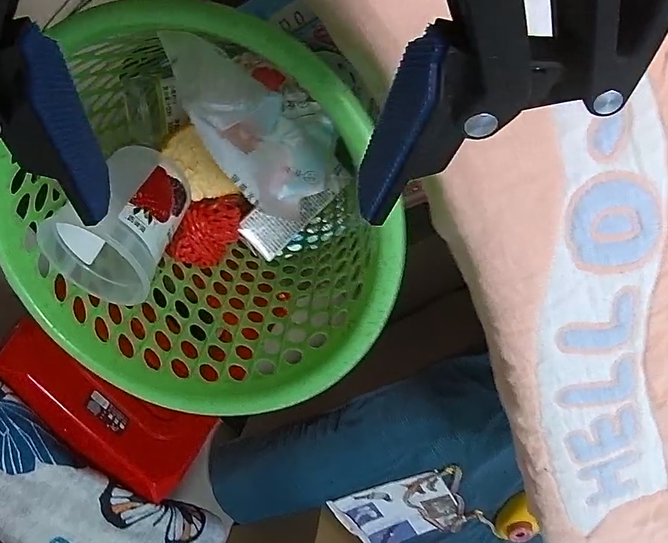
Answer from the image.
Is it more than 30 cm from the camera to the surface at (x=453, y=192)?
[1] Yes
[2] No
2

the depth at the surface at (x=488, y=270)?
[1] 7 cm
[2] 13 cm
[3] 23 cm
3

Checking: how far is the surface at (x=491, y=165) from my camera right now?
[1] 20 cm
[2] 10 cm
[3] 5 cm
1

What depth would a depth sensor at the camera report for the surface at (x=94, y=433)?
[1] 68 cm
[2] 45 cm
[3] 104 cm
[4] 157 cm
2

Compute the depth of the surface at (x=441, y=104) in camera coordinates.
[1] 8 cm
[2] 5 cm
1

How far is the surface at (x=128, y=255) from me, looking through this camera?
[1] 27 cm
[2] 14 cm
1

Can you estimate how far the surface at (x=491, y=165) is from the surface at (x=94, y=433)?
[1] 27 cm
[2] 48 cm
2

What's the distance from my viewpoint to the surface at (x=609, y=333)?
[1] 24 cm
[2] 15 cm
1

